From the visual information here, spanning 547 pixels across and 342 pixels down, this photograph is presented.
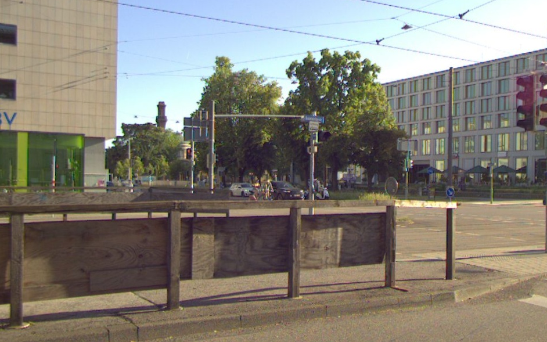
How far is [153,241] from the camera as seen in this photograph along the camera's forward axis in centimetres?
571

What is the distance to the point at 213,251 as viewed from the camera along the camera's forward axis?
606 centimetres

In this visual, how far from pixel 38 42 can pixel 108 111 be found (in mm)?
5993

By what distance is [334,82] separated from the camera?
219ft

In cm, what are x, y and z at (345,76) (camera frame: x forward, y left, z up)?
(6705, -849, 1064)

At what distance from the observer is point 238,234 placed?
244 inches

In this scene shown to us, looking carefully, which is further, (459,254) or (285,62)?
(285,62)

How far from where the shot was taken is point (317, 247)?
667 cm

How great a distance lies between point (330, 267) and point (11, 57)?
34019mm

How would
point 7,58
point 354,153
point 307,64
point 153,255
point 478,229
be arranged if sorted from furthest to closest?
point 307,64 → point 354,153 → point 7,58 → point 478,229 → point 153,255

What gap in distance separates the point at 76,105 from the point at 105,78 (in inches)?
103

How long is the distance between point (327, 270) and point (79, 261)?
12.8 ft

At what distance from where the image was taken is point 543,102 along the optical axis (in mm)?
11128

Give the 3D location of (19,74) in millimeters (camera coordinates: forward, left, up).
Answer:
(36782, 16070, 5854)

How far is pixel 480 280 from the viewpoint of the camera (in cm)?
757

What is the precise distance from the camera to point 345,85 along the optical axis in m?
66.9

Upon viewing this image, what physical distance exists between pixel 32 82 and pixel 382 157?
3388cm

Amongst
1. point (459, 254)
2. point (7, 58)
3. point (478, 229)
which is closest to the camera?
point (459, 254)

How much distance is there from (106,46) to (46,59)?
157 inches

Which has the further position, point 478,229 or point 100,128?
point 100,128

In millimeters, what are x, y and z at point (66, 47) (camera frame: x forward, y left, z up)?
(38109, 13591, 7775)

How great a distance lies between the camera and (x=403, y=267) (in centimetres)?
864

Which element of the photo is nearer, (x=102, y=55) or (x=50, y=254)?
(x=50, y=254)
